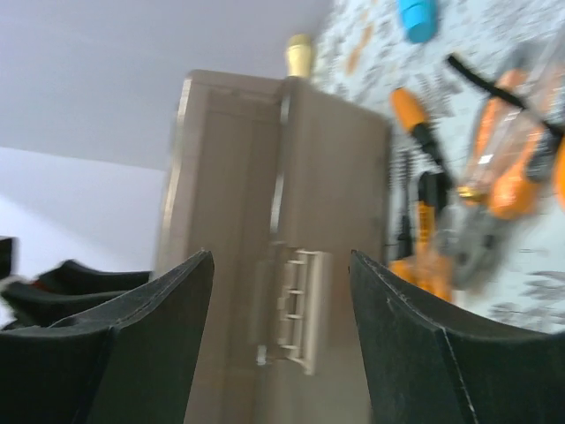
Q: distance between the spot at pixel 437,304 and the spot at pixel 209,231? Report lengths in cm. about 24.1 cm
How far away from the viewer does the spot at pixel 79,149 sit? Report lengths in cm. about 92.7 cm
Quick one: the spot at pixel 437,304 nearer the lens than the spot at pixel 140,138? yes
distance from camera to the spot at pixel 209,231? Report lengths in cm. about 30.6 cm
How far does the camera sit from the spot at pixel 154,128? Report lengths in cm. about 86.8 cm
camera to the spot at pixel 133,379 distance pls
Report lengths in cm. about 7.3 cm
What's the length of the vector from the spot at pixel 133,379 to the spot at pixel 207,62? Report lengths in cm. about 72.9 cm
Along the viewing direction, how far away is the spot at pixel 207,62? Report lengths in cm. about 70.2 cm
